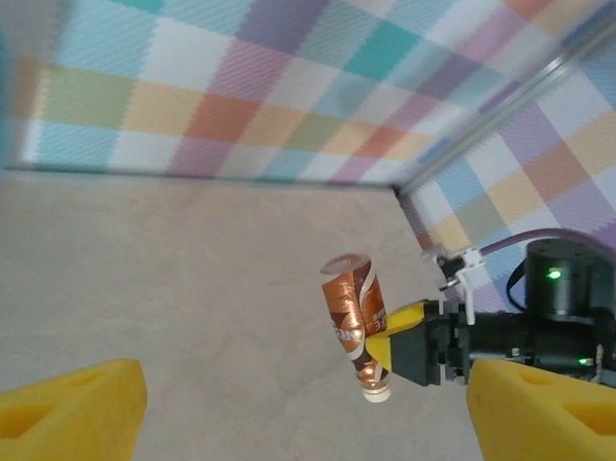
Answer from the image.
(1) For the log: distance between the spot at pixel (350, 60) and the spot at pixel (534, 66)? (Unit: cm)
Solution: Roughly 41.4 cm.
(2) nearer the camera? the spot at pixel (350, 60) or the spot at pixel (207, 50)
Solution: The spot at pixel (207, 50) is closer.
(3) what depth is the spot at pixel (534, 66) at
(Unit: cm)
Solution: About 75.2 cm from the camera.
(4) What distance is the spot at pixel (65, 186) from the camera at? (Unit: cm)
Solution: Maybe 52.6 cm.
(5) Is the spot at pixel (402, 104) located more distant from the camera compared to the spot at pixel (78, 448)?
Solution: Yes.
(6) What's the distance from my viewpoint to the spot at pixel (91, 290)? (Unit: cm)
Solution: It's about 47.9 cm away.
